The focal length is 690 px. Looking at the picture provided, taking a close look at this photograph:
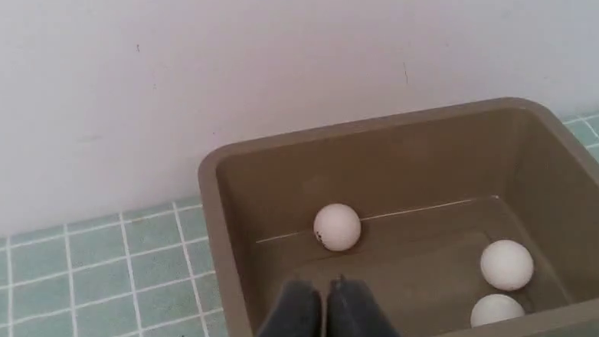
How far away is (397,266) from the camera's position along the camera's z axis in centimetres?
57.2

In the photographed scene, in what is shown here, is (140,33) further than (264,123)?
No

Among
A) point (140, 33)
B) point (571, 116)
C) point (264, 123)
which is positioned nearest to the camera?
point (140, 33)

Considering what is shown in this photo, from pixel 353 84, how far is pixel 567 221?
21.1 centimetres

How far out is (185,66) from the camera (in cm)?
54.1

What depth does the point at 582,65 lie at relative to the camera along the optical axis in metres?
0.688

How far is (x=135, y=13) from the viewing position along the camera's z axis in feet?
1.631

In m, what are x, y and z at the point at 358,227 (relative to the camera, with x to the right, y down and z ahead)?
(0.050, 0.050, 0.586)

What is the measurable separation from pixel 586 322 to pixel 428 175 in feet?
0.695

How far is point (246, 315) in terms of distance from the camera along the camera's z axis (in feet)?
1.432

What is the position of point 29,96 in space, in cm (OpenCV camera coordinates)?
(-20.1, -5.4, 51.8)

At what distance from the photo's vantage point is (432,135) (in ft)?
1.928

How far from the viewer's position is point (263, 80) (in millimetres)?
574

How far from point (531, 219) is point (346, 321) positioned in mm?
530

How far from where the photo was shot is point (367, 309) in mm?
102

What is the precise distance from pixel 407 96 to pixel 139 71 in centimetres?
24.7

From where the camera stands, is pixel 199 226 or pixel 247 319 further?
pixel 199 226

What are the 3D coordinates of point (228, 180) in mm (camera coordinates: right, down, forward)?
(-57, 10, 554)

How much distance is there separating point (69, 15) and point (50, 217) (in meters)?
0.202

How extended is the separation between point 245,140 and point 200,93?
0.177 ft

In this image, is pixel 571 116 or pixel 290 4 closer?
pixel 290 4

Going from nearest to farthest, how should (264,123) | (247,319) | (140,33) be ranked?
(247,319)
(140,33)
(264,123)

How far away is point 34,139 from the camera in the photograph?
54.7cm
